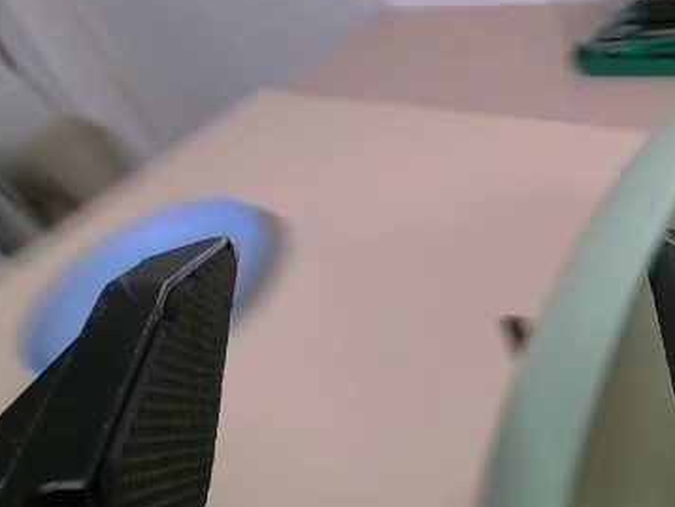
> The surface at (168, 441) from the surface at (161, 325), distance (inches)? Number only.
0.4
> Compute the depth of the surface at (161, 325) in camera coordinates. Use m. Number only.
0.074
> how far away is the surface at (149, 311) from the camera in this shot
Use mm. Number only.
75
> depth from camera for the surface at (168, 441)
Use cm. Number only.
7.4
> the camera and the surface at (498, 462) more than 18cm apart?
no
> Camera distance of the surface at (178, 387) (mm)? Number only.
77
